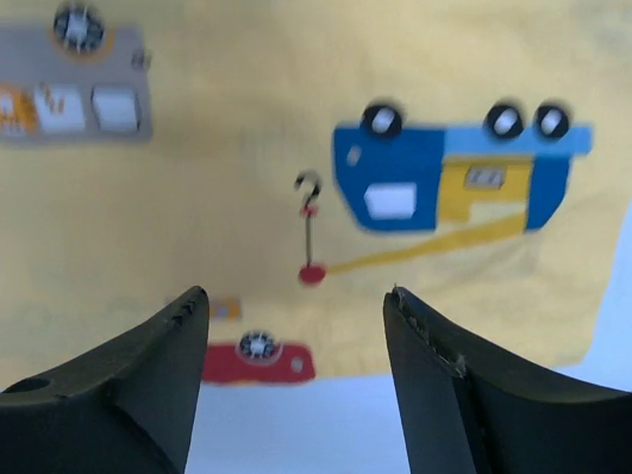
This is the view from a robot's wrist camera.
Camera-to-point [199, 189] range? (Unit: meters) -> Depth: 0.209 m.
Camera-to-point [593, 17] range? (Unit: meters) -> Depth: 0.189 m.
How far away from the viewer does point [99, 362] sit? (Unit: meters) -> Around 0.086 m.
How much depth separates point [390, 2] from point [273, 284]? (Unit: meters) -> That's about 0.051 m.
Tell me how far it is between point [99, 362] and point [593, 17]. (Unit: meters) -> Approximately 0.216 m.
For this image, determine the depth of point [57, 44]. (Unit: meters) -> 0.180 m, roughly.
Tell me the distance from the camera to point [442, 185]. (Unit: meters) -> 0.215 m, roughly.
Next, the distance between point [390, 2] and point [199, 189]. (Unit: meters) -> I get 0.112 m.
